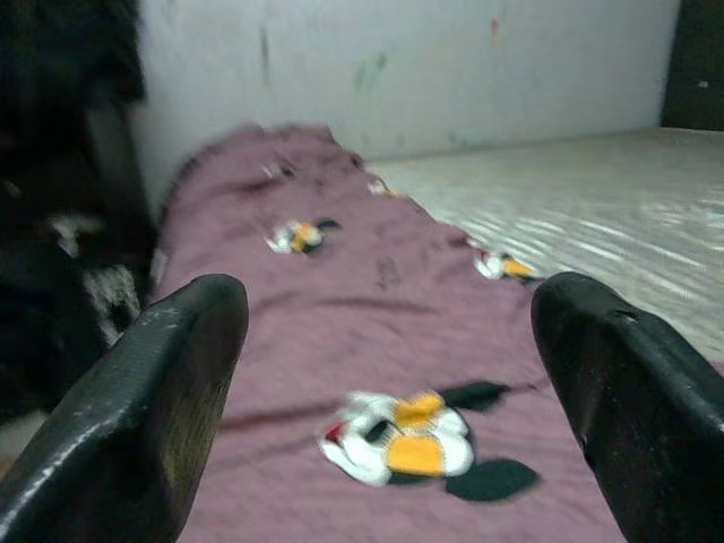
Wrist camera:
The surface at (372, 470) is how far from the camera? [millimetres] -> 289 millimetres.
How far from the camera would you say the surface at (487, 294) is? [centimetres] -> 49.2 centimetres.
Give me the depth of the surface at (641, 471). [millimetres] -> 67 millimetres.
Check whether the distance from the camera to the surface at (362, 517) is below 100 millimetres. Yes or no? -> No.
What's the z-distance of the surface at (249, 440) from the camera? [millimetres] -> 328 millimetres.
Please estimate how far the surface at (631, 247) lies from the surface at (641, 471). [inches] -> 27.3 inches.
